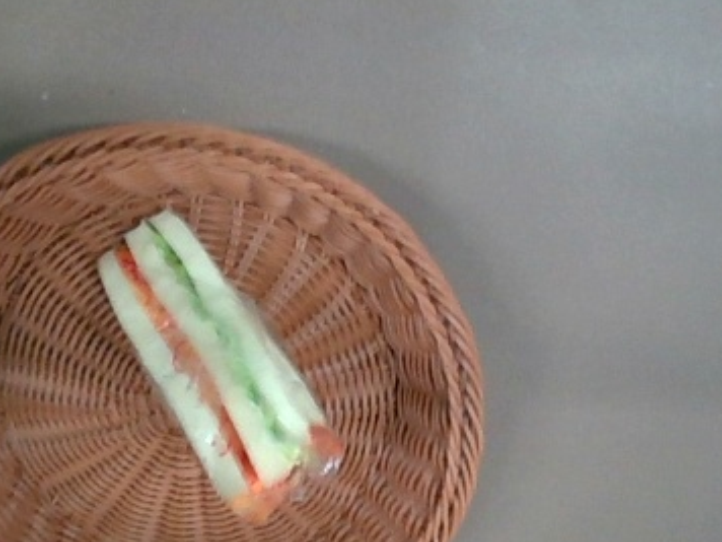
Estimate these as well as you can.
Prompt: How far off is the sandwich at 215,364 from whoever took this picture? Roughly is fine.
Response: Approximately 13 in

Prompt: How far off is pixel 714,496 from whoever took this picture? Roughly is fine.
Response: Approximately 18 in

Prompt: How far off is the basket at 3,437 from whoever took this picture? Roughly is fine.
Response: Approximately 16 in

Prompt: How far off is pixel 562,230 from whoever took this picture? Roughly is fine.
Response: Approximately 16 in

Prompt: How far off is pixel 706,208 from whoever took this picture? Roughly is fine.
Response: Approximately 16 in

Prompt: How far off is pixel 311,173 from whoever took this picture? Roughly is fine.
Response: Approximately 14 in

